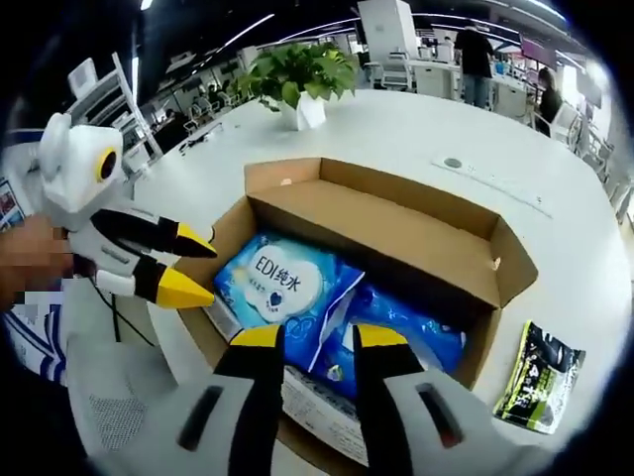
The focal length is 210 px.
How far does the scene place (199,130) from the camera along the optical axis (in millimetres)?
1259

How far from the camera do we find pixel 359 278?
0.558 ft

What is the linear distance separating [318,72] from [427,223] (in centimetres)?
48.0

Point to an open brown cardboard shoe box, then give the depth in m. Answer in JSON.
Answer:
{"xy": [396, 213], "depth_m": 0.246}

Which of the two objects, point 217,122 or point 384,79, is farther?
point 384,79

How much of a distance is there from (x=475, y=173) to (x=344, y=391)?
42.2cm

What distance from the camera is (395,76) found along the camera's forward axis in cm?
223.8

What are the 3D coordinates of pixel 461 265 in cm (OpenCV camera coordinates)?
(12.3, 2.7, 14.8)

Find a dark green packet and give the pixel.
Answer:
(540, 377)

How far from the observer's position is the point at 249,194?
254 millimetres

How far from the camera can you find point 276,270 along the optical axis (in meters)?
0.22

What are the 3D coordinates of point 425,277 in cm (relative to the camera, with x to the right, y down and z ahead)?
(8.0, 3.2, 13.8)

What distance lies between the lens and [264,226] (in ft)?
0.91

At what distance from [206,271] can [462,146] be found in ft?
1.88

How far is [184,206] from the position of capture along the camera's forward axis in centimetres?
48.1

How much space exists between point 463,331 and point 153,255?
22.39 inches

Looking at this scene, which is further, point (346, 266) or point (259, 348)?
point (346, 266)

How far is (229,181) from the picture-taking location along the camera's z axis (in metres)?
0.49

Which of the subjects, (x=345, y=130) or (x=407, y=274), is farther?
(x=345, y=130)

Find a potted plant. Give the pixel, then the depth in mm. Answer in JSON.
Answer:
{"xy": [303, 79], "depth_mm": 442}
